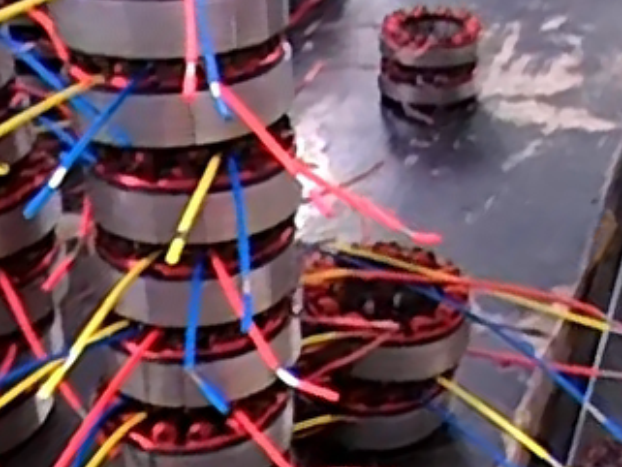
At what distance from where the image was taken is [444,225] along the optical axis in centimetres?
77.2

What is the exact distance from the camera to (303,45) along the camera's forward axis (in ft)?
3.485

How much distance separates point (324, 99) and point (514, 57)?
187mm

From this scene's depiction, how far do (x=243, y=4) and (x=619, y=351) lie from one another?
112.5cm

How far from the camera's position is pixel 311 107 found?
95.7 cm

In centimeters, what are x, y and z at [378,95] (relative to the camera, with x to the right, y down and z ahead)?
(5.6, -11.4, 93.4)

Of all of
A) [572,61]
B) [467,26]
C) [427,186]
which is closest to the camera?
[427,186]

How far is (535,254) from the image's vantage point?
28.91 inches

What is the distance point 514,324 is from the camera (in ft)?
2.152

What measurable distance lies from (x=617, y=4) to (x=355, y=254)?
642mm

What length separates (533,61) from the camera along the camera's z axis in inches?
39.33

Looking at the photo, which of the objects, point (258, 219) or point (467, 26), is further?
point (467, 26)

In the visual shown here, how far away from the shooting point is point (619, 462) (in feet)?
4.240

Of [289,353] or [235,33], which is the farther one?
[289,353]

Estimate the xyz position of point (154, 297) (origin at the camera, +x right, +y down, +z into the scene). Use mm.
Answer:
(-62, 25, 454)

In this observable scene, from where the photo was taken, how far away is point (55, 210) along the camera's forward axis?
54.9 cm

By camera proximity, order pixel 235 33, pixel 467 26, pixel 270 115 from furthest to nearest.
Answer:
pixel 467 26, pixel 270 115, pixel 235 33

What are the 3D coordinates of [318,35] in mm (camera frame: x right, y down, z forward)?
(7, -183, 1041)

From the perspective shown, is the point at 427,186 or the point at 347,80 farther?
the point at 347,80

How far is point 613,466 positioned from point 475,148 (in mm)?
580

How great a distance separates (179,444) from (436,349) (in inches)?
5.52

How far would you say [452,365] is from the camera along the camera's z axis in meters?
0.557

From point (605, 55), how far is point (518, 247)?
334 millimetres
